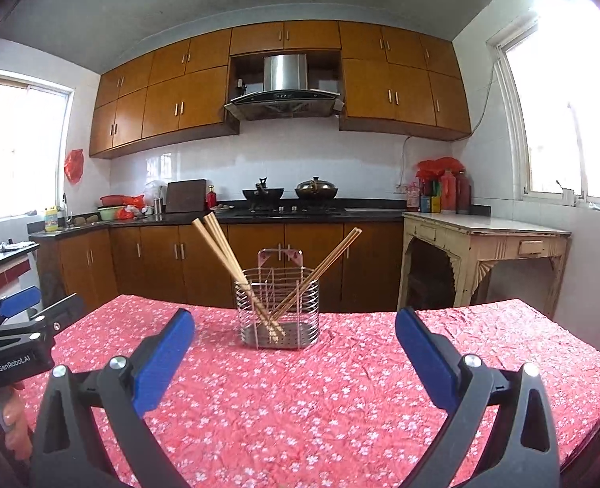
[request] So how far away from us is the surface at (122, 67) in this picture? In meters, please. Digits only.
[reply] 1.47
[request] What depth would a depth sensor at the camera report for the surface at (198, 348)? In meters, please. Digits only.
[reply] 0.39
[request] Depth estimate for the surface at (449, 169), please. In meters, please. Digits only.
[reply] 1.65
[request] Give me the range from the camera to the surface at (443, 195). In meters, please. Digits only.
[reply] 1.64
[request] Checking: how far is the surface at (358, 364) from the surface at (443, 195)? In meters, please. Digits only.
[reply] 1.73
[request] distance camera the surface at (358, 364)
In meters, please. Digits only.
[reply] 0.36
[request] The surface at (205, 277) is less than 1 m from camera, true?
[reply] no
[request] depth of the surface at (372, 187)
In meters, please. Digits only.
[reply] 1.99
